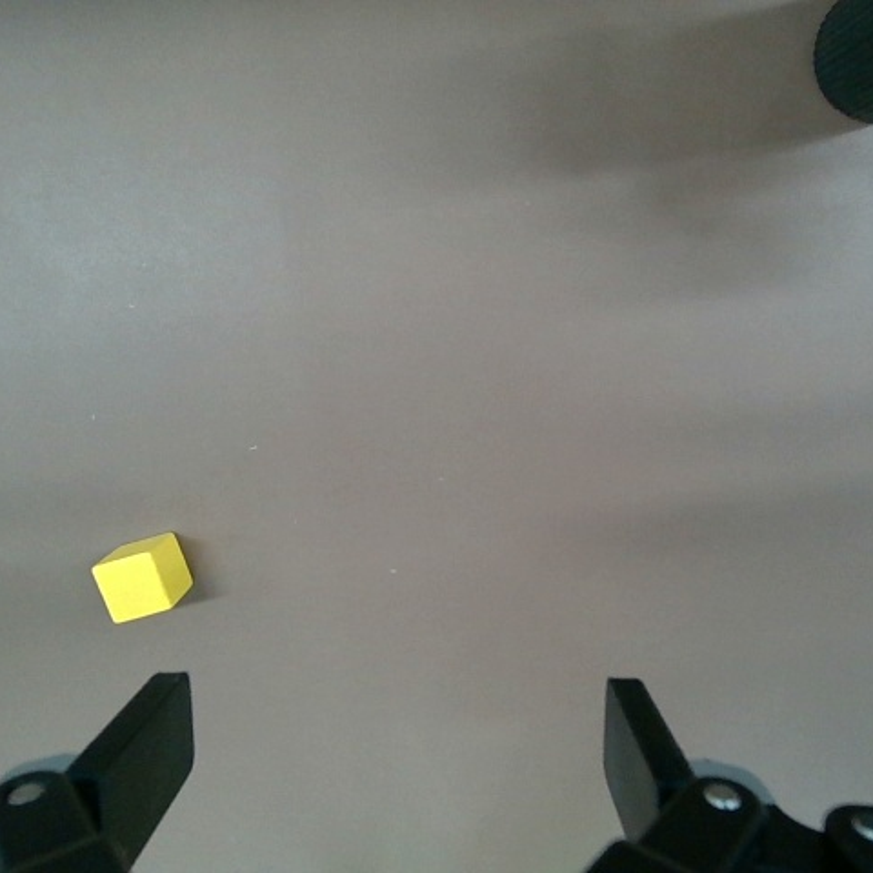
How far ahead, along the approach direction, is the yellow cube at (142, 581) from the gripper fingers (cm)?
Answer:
36.4 centimetres
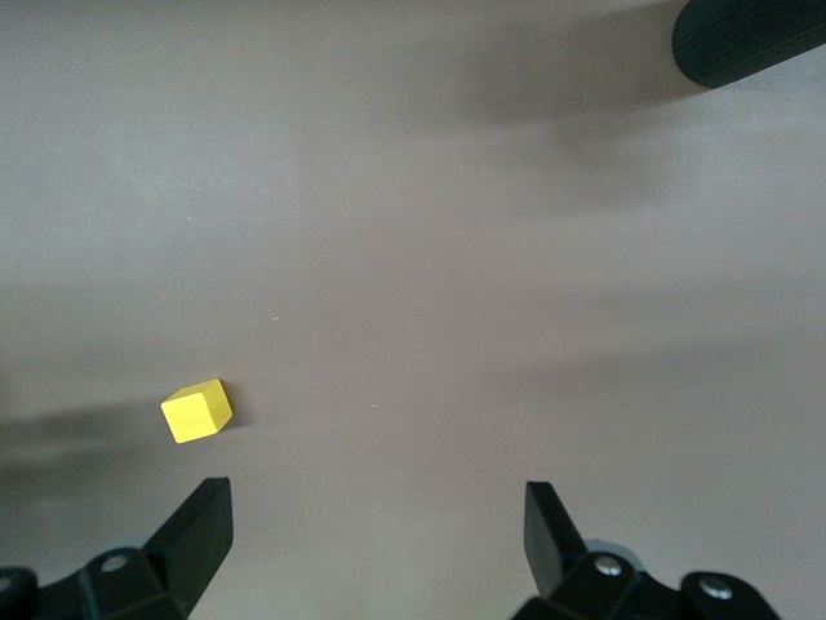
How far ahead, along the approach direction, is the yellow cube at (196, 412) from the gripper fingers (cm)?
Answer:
36.5 centimetres
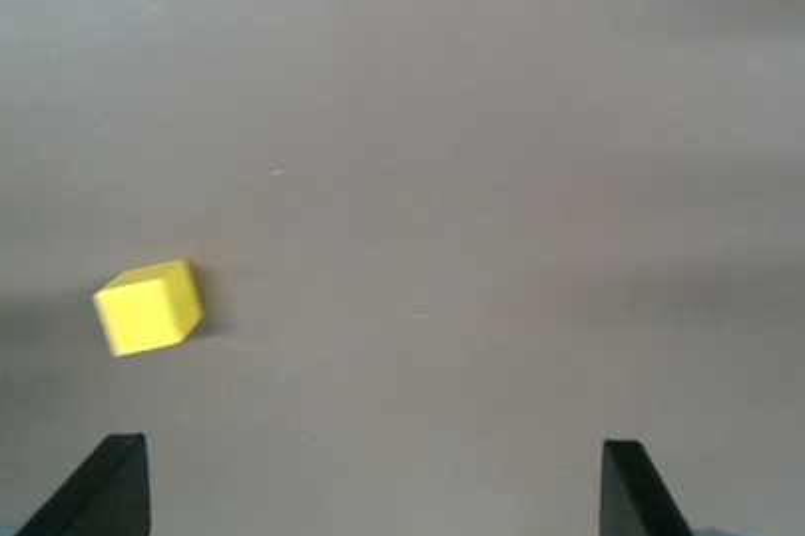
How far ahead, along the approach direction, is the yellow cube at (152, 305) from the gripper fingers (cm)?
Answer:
36.5 centimetres
